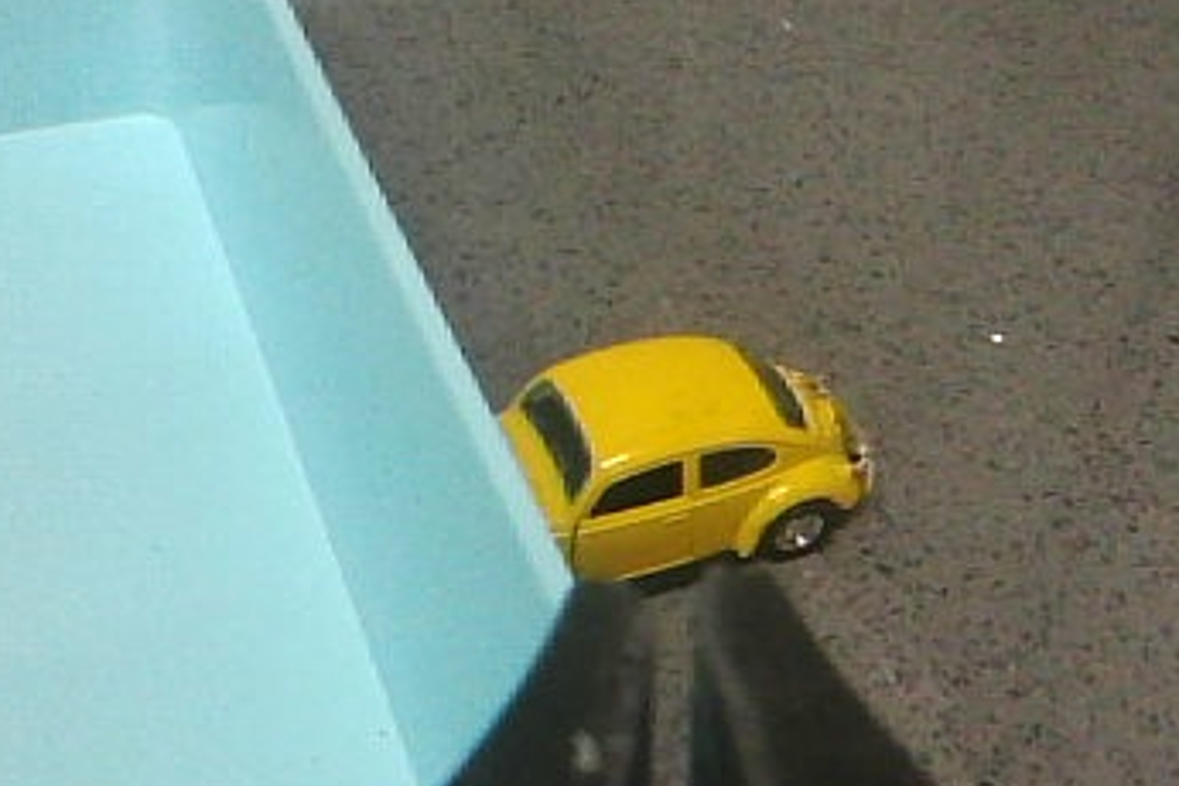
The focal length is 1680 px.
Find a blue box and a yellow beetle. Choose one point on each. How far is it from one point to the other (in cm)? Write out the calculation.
Blue box: pixel (63, 555), depth ≈ 35.4 cm
Yellow beetle: pixel (671, 452), depth ≈ 34.2 cm
Offset in the image plane ≈ 12.9 cm
Depth offset = 35.4 − 34.2 = 1.2 cm
Straight-line distance = √(offset in the image plane² + depth offset²) = √(12.9² + 1.2²) = 13.0 cm
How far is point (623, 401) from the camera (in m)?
0.350
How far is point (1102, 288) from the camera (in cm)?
45.6
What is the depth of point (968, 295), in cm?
44.9
